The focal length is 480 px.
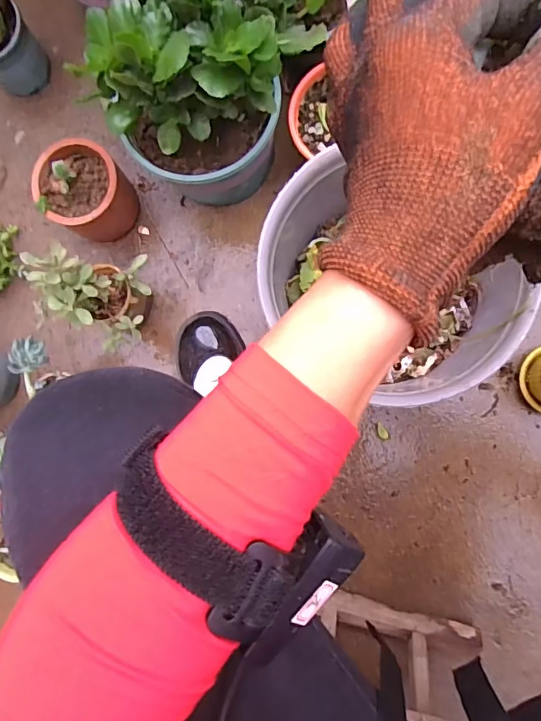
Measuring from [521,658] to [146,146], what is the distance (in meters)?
0.866

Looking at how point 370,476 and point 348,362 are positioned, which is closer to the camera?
point 348,362

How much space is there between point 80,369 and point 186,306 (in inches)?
7.76

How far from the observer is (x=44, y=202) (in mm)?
659

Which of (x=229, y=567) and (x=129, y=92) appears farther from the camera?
(x=129, y=92)

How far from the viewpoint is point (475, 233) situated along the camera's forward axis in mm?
157

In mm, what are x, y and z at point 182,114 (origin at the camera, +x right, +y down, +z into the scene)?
(-94, -263, 508)

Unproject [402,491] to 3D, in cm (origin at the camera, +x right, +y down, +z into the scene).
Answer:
(19.2, 19.0, 69.2)

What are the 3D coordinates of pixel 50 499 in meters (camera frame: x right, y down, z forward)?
(-0.099, 0.063, 0.215)

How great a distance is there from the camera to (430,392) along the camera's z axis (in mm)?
429

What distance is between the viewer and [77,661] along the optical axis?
16.2 cm

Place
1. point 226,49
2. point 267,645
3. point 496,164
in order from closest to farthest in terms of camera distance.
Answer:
point 496,164 → point 267,645 → point 226,49

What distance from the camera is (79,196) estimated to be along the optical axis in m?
0.672

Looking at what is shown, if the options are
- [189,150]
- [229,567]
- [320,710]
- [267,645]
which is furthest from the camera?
[189,150]

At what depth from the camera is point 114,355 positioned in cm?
72.9

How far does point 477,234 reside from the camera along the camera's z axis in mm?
158

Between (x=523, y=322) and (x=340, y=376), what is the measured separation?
1.088ft

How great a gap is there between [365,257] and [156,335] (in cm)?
62.6

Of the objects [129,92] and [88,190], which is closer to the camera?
[129,92]

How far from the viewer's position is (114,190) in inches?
25.69

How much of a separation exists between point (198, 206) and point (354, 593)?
2.042 ft

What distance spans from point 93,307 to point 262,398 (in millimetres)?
531

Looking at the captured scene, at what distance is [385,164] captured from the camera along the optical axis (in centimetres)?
16.1
